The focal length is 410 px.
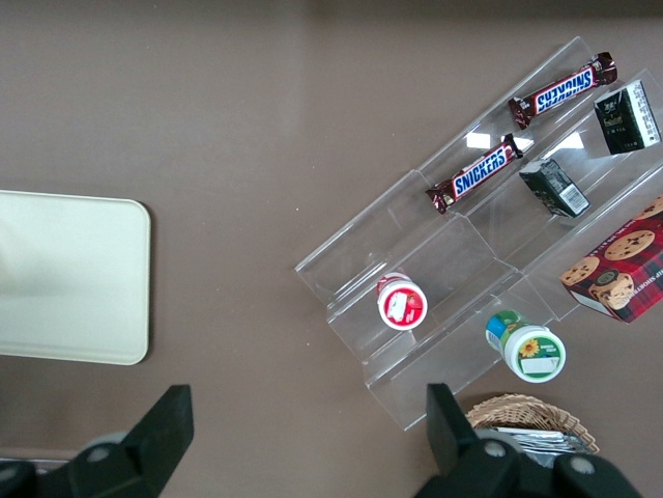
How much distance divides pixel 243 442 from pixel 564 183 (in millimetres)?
593

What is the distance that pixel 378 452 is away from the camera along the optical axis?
2.119ft

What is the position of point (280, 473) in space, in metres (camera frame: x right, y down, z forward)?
(-0.092, 0.365, 0.662)

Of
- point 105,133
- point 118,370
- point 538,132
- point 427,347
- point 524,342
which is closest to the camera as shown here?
point 524,342

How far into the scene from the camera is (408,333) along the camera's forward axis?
21.87 inches

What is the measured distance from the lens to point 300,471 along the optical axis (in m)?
0.66

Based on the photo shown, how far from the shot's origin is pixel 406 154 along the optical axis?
589 millimetres

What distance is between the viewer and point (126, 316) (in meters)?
0.64

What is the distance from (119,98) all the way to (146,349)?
0.38 meters

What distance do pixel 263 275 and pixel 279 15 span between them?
0.37 metres

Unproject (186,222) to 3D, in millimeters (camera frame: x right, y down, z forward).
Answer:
(-226, -35, 616)

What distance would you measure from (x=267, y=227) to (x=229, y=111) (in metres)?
0.17

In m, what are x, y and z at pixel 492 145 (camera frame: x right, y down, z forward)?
(0.216, -0.140, 0.575)

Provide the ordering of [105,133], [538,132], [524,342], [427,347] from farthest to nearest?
1. [105,133]
2. [538,132]
3. [427,347]
4. [524,342]

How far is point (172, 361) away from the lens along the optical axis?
64.5cm

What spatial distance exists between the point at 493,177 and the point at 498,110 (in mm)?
93

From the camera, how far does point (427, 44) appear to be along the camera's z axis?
1.867 ft

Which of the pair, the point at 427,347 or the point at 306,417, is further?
the point at 306,417

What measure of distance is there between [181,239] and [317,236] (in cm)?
20.5

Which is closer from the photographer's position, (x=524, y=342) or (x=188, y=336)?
(x=524, y=342)

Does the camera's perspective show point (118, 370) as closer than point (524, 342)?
No

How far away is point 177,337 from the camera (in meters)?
0.64

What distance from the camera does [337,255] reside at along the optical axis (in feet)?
2.00
